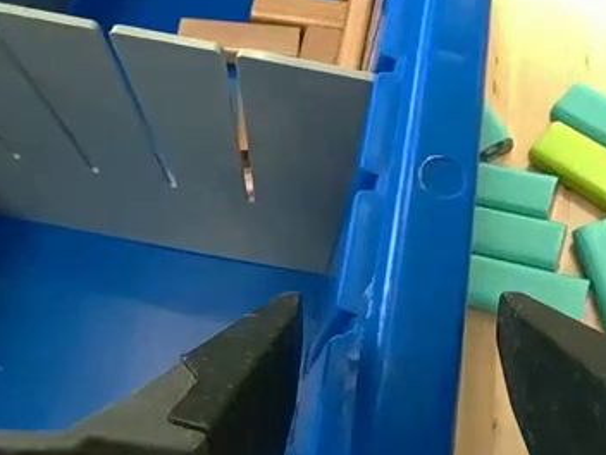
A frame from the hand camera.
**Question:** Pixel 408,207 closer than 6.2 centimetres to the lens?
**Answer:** no

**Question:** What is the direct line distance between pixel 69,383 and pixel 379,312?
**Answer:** 20.8 centimetres

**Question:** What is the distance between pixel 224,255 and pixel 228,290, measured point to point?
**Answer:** 1.7 centimetres

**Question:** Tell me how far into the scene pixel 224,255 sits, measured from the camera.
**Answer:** 27.4 centimetres

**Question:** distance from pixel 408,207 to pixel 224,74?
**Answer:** 7.2 centimetres

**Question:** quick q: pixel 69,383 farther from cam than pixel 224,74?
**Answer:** yes

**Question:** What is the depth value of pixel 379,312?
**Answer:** 10.0 centimetres

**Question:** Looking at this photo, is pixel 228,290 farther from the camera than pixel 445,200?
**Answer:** yes

